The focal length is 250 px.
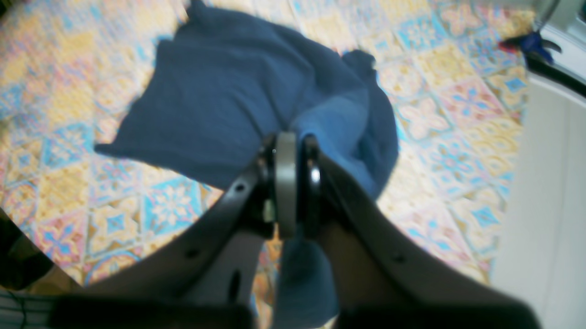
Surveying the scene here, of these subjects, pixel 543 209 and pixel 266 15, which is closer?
pixel 543 209

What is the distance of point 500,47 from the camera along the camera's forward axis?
1.560ft

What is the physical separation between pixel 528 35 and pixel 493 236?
1.333 feet

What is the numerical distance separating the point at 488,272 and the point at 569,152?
0.803ft

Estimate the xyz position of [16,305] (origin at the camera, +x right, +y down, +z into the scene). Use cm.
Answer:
(-41.7, 21.1, 36.7)

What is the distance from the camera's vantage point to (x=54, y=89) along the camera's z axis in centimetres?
50.2

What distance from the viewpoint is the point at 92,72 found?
514 mm

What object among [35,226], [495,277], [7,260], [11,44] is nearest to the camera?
[495,277]

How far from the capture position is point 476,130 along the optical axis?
1.350ft

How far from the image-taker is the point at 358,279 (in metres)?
0.067

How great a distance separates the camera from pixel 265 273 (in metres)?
0.346

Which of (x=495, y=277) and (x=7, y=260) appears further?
(x=7, y=260)

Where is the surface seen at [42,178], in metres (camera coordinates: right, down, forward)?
(-0.432, 0.023, 0.426)

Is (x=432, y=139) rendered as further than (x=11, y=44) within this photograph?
No

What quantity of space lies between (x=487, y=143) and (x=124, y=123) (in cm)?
62.9

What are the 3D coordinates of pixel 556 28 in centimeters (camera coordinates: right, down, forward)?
(51.0, -26.4, 47.4)

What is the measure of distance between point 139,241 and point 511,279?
1.702 ft

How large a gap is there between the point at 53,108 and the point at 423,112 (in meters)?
0.694

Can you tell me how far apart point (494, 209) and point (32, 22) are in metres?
1.027

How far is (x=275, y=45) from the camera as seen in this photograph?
492mm

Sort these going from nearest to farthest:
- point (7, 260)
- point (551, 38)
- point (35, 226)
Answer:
point (35, 226) < point (551, 38) < point (7, 260)

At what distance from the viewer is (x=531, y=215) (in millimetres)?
354

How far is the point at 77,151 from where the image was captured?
1.454 feet
